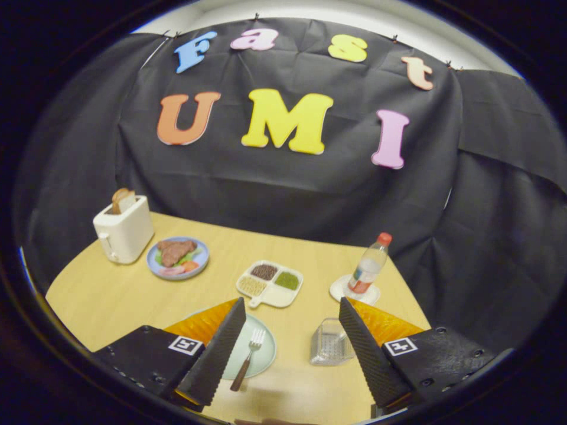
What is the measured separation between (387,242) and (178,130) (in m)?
0.899

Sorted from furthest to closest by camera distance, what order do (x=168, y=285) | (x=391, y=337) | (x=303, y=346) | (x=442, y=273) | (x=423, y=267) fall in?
(x=423, y=267) > (x=442, y=273) > (x=168, y=285) > (x=303, y=346) > (x=391, y=337)

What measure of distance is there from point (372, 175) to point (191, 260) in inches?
30.24

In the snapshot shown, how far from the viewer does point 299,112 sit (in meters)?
0.660

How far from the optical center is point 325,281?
1.707ft

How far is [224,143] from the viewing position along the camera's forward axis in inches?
27.77

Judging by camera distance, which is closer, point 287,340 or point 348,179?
point 287,340

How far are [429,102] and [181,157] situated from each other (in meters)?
1.213

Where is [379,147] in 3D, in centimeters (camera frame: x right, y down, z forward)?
(39.8, -32.1, 68.5)

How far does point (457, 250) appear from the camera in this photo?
0.575 meters

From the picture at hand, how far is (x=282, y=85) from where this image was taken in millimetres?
615

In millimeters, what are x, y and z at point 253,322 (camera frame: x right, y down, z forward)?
(-70, 264, 333)

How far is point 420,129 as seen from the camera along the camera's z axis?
0.622 metres

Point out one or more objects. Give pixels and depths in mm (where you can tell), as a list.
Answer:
- wire cutlery holder (329,345)
- counter (111,295)
- pale green plate (264,354): 264 mm

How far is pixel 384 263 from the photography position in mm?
385

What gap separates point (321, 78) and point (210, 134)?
0.540 meters

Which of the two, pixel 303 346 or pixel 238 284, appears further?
pixel 238 284

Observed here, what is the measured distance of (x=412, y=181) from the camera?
713 millimetres
